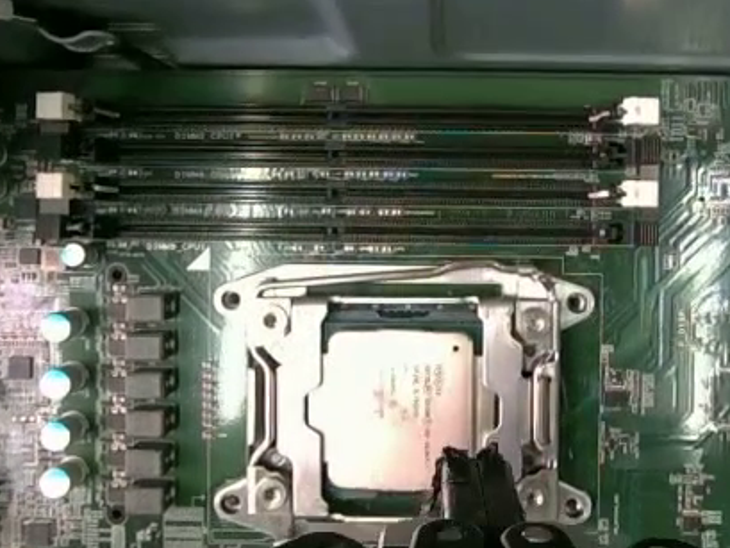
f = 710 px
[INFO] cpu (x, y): (x=407, y=406)
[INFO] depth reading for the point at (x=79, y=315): 8 inches.
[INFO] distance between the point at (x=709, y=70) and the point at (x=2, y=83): 8 inches.
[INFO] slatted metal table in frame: No.
